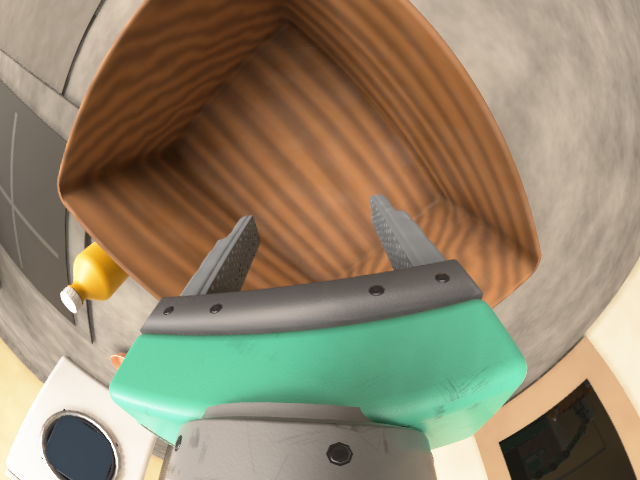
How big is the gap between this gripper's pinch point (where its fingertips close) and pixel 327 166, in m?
0.191

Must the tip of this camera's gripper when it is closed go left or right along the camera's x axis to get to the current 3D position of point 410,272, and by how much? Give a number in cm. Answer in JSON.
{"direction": "right", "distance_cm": 3.3}

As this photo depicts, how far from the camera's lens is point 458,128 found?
0.569 feet

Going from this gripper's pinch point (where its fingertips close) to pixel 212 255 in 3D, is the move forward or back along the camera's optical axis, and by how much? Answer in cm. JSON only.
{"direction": "back", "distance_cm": 5.4}

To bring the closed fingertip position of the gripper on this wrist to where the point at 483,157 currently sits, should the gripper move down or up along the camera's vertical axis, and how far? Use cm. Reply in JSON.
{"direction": "up", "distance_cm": 5.6}

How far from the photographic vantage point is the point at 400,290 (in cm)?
6.6

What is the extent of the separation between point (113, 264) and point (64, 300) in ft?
0.347

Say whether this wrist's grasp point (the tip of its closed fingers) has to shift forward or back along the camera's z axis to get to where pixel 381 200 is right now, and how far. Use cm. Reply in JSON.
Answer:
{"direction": "back", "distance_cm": 2.4}

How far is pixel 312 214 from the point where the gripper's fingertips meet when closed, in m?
0.203

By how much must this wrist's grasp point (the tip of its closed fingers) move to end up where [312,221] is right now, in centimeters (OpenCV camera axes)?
(-0.7, -1.4, 20.6)

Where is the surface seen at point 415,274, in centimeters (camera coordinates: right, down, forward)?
(2.9, 1.1, 7.1)

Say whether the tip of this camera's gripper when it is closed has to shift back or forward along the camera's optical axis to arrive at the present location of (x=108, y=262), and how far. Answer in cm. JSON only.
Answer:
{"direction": "forward", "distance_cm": 9.5}

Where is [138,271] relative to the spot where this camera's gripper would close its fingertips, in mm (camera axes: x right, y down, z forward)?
(-171, 46, 7)

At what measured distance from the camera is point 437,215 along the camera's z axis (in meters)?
0.357

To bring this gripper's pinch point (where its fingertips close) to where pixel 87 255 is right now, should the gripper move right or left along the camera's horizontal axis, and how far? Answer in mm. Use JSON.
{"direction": "left", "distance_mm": 348}

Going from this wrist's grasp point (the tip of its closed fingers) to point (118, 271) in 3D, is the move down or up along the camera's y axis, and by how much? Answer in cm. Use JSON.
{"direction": "down", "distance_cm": 6.6}

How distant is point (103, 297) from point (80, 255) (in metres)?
0.076

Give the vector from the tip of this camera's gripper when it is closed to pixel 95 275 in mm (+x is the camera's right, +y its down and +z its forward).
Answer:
(-329, 68, 69)

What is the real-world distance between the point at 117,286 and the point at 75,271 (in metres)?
0.079

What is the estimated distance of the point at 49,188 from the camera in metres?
0.317
